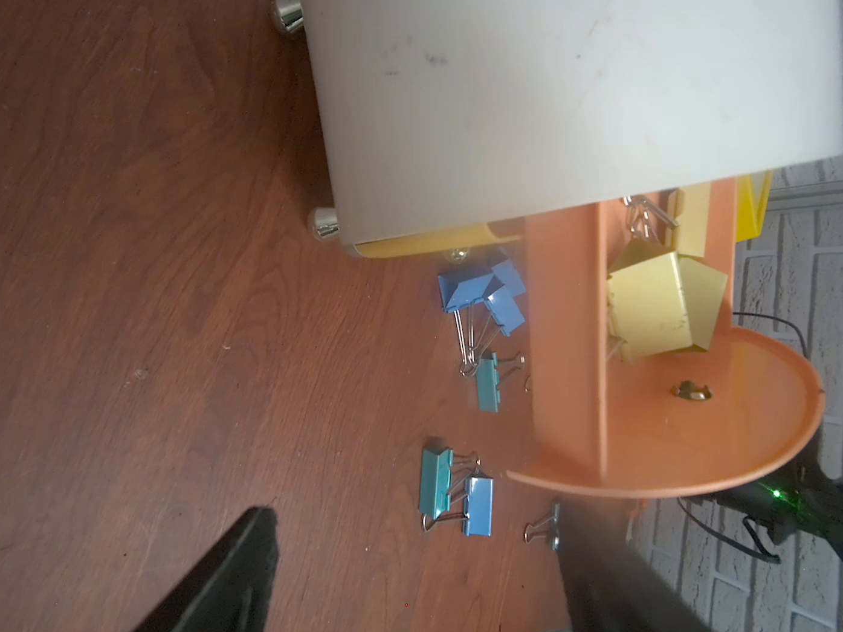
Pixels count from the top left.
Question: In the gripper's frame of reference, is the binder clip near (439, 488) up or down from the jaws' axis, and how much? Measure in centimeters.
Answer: Down: 22.5 cm

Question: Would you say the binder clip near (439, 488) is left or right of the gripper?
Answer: Right

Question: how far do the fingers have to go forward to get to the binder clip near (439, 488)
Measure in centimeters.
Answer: About 18.1 cm

